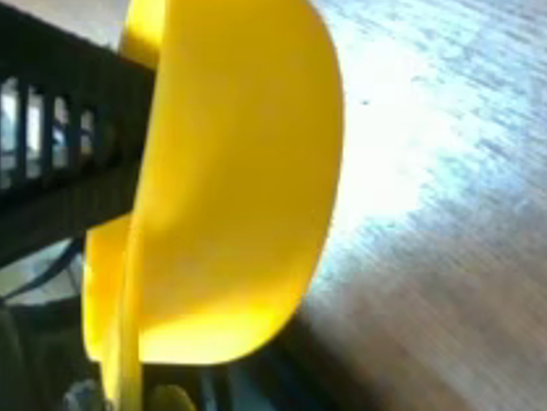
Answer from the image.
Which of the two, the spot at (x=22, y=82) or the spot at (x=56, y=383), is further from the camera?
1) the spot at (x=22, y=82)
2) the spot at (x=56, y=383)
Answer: 2
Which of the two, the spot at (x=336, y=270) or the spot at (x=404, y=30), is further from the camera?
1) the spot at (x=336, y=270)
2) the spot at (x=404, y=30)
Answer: 1
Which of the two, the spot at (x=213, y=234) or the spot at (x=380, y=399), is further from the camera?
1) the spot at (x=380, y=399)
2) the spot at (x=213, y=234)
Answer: 1
